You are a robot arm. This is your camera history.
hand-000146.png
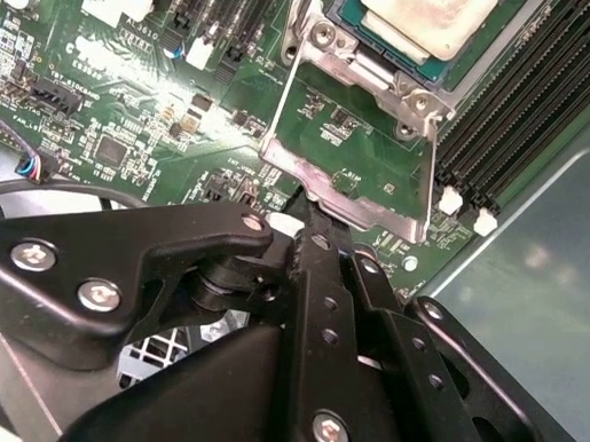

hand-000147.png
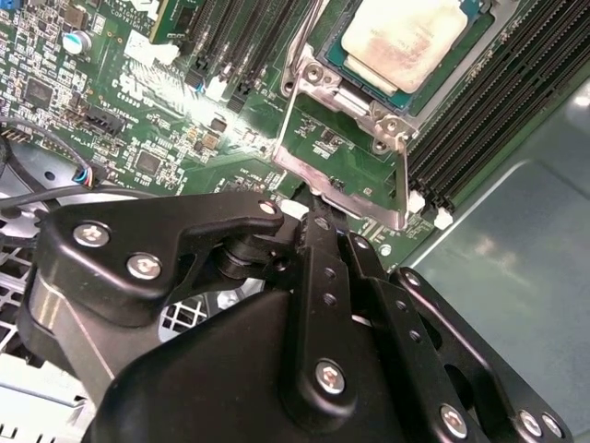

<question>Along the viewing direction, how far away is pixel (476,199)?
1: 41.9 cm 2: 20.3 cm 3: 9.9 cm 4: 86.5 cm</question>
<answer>2</answer>
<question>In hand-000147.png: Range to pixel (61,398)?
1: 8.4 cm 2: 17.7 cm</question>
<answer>2</answer>
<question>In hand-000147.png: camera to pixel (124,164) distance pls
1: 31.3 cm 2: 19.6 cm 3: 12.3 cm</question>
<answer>2</answer>
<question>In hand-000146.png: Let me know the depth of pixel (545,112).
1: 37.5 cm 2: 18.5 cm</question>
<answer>2</answer>
